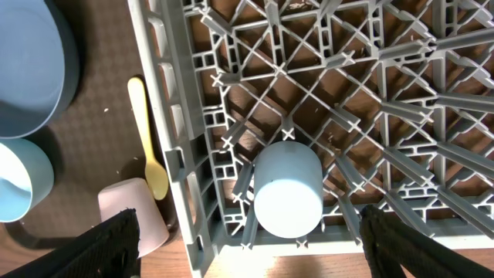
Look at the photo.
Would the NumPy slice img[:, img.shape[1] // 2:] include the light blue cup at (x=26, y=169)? no
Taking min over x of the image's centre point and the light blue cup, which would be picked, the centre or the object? the object
